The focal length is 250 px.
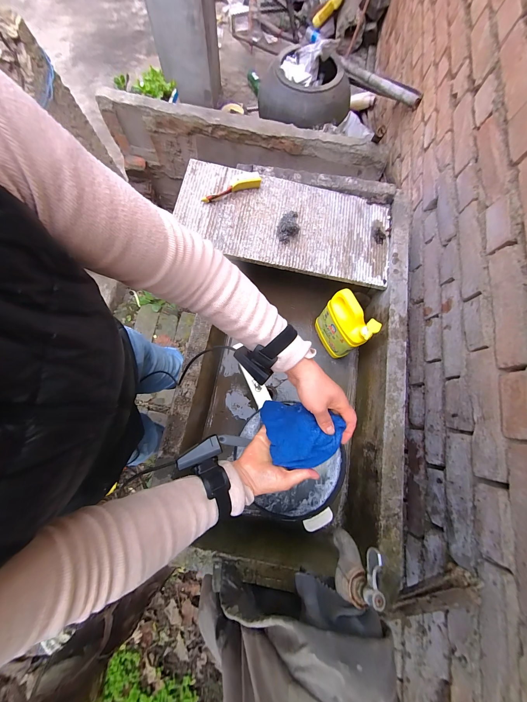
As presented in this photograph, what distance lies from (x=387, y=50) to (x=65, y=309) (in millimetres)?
2355

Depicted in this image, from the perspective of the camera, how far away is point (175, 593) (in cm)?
105.5

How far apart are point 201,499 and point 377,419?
44.7 cm

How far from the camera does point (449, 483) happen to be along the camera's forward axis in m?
0.523

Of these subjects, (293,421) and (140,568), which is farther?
(293,421)

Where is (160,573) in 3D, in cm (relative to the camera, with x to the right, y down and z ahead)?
(-31.7, 68.3, 76.5)

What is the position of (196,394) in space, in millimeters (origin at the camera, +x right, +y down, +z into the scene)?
(-157, 101, 580)

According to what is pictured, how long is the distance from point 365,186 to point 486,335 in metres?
0.526

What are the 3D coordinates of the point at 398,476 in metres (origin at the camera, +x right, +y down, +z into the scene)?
(0.288, 0.269, 0.533)

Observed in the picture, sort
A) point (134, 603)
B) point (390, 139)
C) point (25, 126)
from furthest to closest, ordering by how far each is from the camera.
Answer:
point (390, 139)
point (134, 603)
point (25, 126)

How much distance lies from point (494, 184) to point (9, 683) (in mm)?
2204

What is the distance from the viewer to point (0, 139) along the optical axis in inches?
5.30

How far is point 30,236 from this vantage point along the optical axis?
0.494 ft

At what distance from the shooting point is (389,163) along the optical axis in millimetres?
1089

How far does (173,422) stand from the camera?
21.78 inches

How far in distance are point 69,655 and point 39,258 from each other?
0.835 meters

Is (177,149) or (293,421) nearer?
(293,421)

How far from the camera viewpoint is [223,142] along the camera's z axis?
107.7 centimetres

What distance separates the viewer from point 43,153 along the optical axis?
0.497ft

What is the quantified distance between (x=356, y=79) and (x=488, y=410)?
1.605 m

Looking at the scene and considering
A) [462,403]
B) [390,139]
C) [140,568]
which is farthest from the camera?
[390,139]

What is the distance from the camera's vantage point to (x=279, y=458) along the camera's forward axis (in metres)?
0.399

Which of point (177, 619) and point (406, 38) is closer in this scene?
point (177, 619)
